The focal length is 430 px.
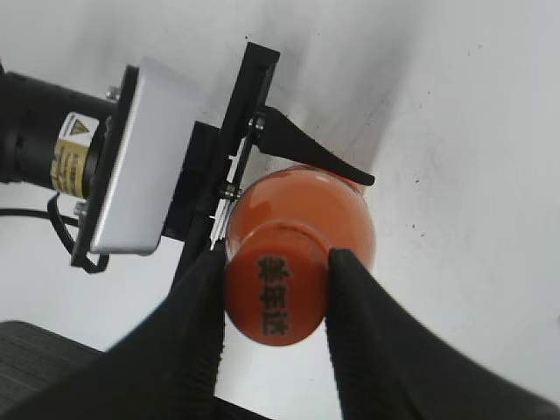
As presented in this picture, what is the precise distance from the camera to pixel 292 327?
0.111 m

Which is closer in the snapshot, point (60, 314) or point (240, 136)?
point (240, 136)

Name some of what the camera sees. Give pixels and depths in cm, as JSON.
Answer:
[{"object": "cap", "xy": [277, 297], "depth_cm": 11.0}]

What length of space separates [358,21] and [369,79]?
0.146 ft

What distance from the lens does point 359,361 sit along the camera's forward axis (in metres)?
0.084

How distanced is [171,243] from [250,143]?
0.171 meters

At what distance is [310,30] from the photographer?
336mm

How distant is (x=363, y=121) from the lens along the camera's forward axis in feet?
1.110

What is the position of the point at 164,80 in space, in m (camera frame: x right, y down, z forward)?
(-0.040, -0.038, 0.146)

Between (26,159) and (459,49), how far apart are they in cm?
29.6

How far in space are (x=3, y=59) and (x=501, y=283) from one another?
44.7 cm

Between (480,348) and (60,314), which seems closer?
(480,348)

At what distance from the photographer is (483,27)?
0.321m

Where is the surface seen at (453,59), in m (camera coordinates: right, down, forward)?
(0.129, -0.101, 0.326)

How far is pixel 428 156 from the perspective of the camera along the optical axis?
33.5 cm

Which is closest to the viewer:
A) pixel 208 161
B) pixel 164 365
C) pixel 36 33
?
pixel 164 365

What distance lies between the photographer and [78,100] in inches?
8.28

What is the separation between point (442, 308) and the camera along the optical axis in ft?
1.133
